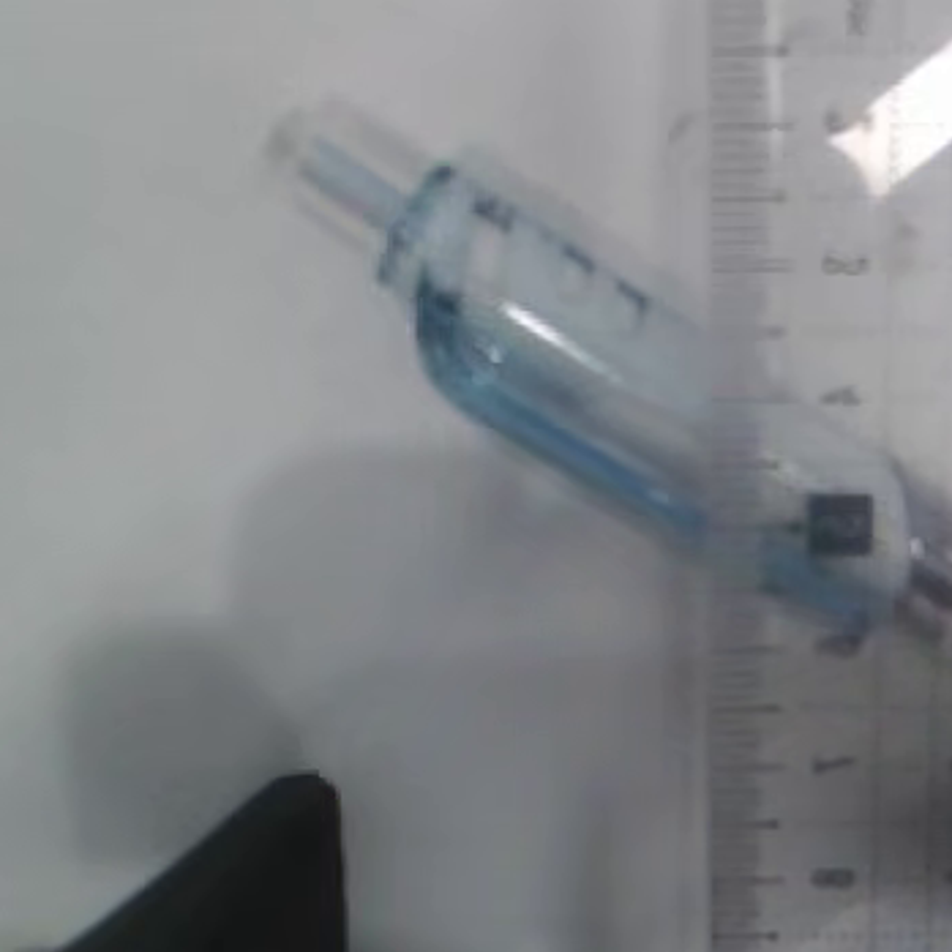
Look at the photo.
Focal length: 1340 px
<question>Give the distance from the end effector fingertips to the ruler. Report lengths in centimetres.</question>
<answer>About 7.1 cm.</answer>
